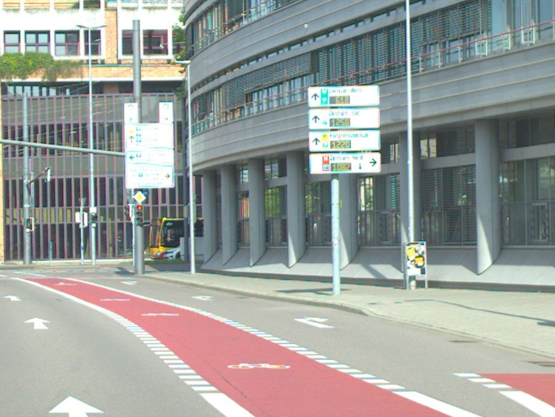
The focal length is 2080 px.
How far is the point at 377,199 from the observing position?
65149 mm

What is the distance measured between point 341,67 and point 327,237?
26.7ft

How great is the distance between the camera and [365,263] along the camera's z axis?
64.7m

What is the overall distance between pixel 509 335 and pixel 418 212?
26161mm

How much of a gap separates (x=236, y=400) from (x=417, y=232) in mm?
42313

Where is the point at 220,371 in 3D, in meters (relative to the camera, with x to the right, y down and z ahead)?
(-0.68, 1.94, 25.03)

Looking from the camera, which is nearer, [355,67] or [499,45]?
[499,45]

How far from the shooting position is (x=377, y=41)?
62328 mm

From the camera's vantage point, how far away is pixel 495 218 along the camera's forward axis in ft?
175

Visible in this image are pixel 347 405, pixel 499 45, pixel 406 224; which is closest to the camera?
pixel 347 405

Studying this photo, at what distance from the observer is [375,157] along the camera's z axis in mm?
53279

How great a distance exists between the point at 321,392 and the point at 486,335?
12.6 m

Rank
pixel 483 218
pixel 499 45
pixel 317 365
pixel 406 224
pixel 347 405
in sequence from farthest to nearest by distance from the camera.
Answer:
1. pixel 406 224
2. pixel 483 218
3. pixel 499 45
4. pixel 317 365
5. pixel 347 405

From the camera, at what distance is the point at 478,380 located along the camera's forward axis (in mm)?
23308

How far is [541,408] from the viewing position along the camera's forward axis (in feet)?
64.1

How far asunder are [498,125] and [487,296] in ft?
28.5

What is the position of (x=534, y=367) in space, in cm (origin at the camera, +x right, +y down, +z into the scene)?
(319, 196, 2584)

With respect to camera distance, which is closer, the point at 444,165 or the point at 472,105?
the point at 472,105

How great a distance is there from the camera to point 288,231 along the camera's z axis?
77012 mm

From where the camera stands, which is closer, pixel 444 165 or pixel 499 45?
pixel 499 45

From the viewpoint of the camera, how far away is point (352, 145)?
53.3 meters

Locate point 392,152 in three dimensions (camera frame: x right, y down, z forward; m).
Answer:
(2.94, -1.42, 53.23)

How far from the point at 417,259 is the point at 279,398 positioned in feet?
131
